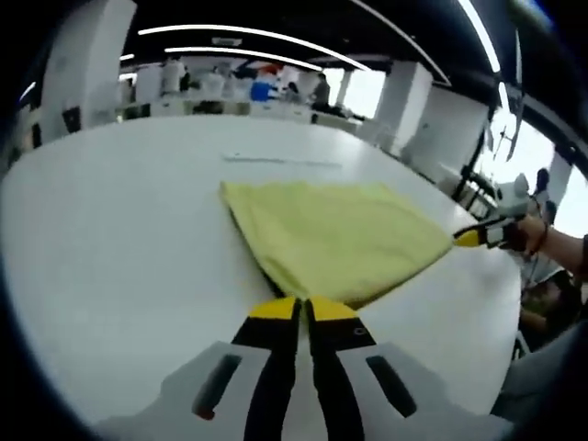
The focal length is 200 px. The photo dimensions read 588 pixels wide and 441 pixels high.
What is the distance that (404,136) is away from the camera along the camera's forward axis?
11.841 feet

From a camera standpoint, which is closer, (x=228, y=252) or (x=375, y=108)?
(x=228, y=252)

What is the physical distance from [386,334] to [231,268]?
0.150m

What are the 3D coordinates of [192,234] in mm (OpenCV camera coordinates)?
(-113, 21, 180)

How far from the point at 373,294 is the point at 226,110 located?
488.9 centimetres

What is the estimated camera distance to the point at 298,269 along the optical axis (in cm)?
17.1

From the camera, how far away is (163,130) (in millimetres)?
459

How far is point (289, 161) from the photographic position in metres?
0.419

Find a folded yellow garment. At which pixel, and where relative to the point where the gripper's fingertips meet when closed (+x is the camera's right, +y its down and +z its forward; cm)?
(335,239), offset (4.3, -2.1, 10.3)

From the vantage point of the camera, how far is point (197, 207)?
218 mm

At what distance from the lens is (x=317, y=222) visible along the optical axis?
0.804 ft

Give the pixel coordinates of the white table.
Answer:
(110, 239)

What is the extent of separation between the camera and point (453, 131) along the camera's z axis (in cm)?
312.2

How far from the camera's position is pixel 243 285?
5.95 inches

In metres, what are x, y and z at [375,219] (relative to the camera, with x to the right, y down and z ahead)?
(0.115, 0.007, 0.289)

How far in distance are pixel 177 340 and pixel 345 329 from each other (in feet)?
0.373

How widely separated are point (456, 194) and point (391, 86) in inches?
161.49

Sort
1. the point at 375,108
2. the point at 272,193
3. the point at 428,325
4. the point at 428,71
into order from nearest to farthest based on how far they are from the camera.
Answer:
the point at 428,325 → the point at 272,193 → the point at 428,71 → the point at 375,108

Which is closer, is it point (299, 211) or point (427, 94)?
point (299, 211)
